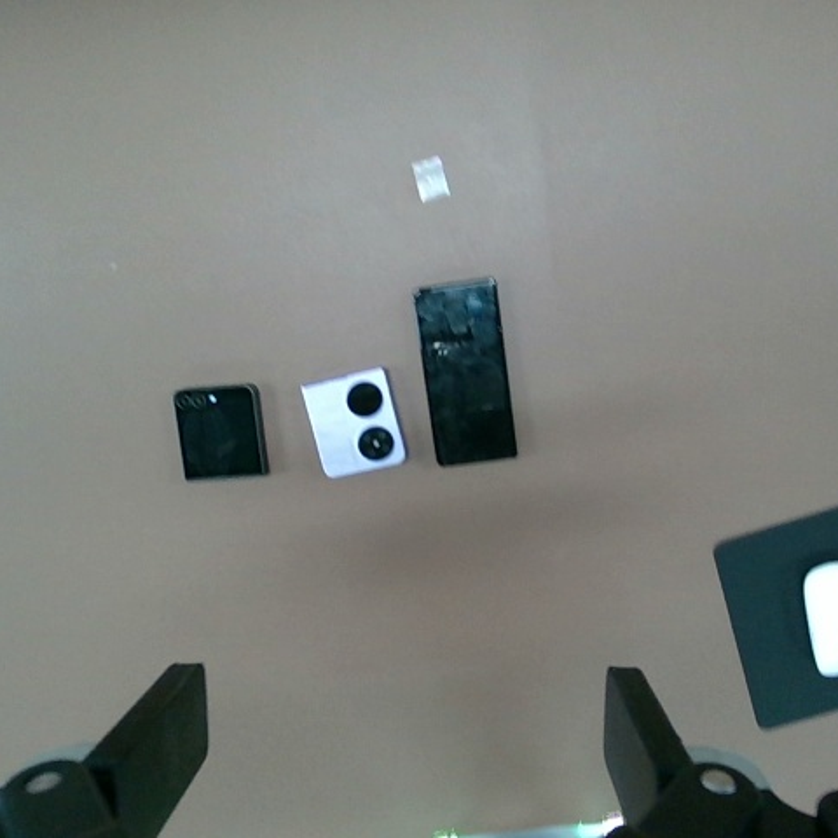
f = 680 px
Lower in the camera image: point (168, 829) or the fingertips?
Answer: point (168, 829)
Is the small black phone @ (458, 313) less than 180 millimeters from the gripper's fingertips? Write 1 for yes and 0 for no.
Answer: 0
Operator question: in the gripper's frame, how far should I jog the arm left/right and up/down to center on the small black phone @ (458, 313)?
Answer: right by 16 millimeters, then up by 122 millimeters
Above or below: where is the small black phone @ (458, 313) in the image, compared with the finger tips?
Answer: above
